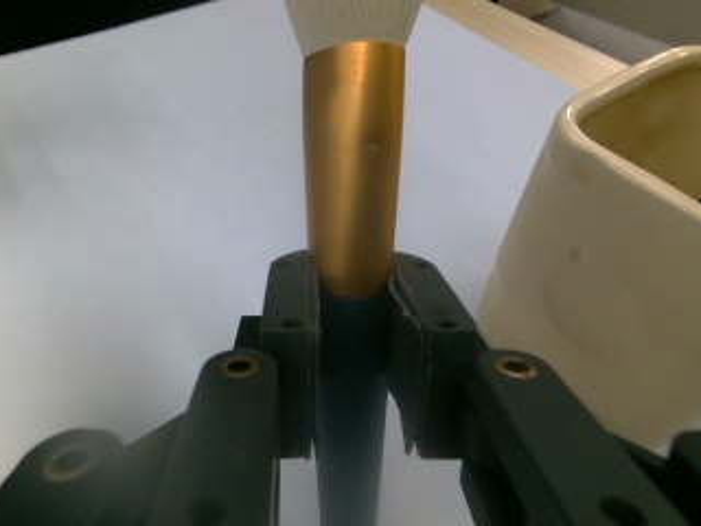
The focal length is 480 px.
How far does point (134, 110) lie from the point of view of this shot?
13.1 in.
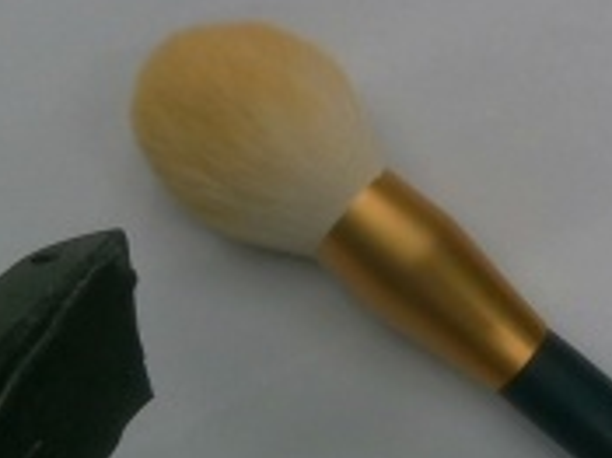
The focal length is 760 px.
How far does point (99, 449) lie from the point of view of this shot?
3.5 in.
